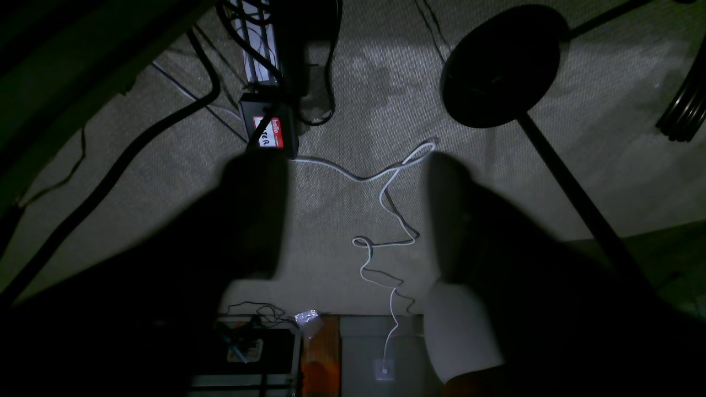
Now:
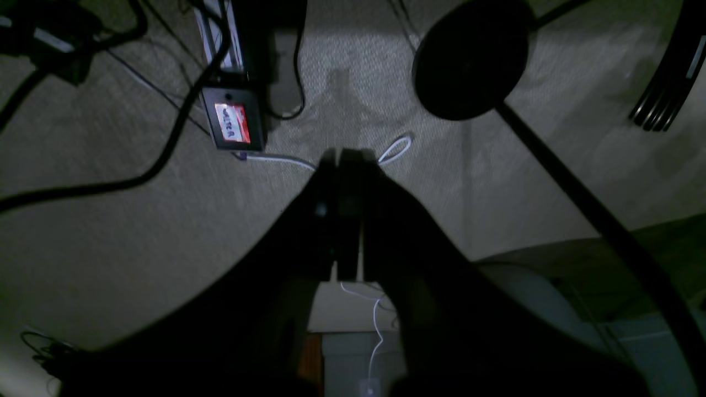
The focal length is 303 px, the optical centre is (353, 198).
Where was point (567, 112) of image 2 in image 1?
[594, 119]
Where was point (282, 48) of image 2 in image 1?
[315, 60]
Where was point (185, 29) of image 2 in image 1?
[224, 42]
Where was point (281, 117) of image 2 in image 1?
[311, 122]
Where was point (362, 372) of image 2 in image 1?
[377, 353]
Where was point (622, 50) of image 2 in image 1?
[657, 60]
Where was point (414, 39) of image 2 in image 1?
[444, 50]
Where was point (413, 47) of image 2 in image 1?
[443, 58]
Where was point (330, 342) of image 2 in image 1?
[347, 323]
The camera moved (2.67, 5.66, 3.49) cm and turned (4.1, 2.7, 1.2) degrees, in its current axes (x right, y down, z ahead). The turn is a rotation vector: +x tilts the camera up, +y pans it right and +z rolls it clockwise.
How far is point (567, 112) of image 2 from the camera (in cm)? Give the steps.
Match in image 1: (594, 119)
Lens distortion: small
With the camera's turn undone = (594, 119) rotated by (-4.1, -2.7, -1.2) degrees = (567, 139)
Disparity in y = 139 - 112 = 27 px
Pixels from centre = 139 - 198 = -59 px
Depth = (focal length * move down - pixels from centre * move ahead) / disparity = (303 * 5.66 - (-59) * 3.49) / 27 = (1714.98 - (-205.91)) / 27 = 1920.89 / 27 = 71.1 cm
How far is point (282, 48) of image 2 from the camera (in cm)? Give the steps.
Match in image 1: (315, 60)
Lens distortion: small
With the camera's turn undone = (315, 60) rotated by (-4.1, -2.7, -1.2) degrees = (299, 85)
Disparity in y = 85 - 48 = 37 px
Pixels from centre = 85 - 198 = -113 px
Depth = (focal length * move down - pixels from centre * move ahead) / disparity = (303 * 5.66 - (-113) * 3.49) / 37 = (1714.98 - (-394.37)) / 37 = 2109.35 / 37 = 57.0 cm
